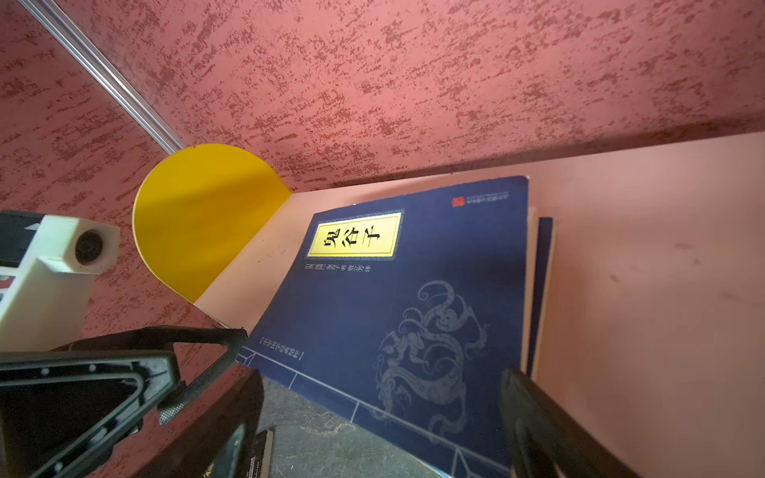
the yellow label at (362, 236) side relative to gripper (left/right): left
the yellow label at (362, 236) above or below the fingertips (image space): above
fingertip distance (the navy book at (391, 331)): 1.9 inches
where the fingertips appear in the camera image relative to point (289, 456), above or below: above
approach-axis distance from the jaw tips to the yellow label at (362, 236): 4.5 inches
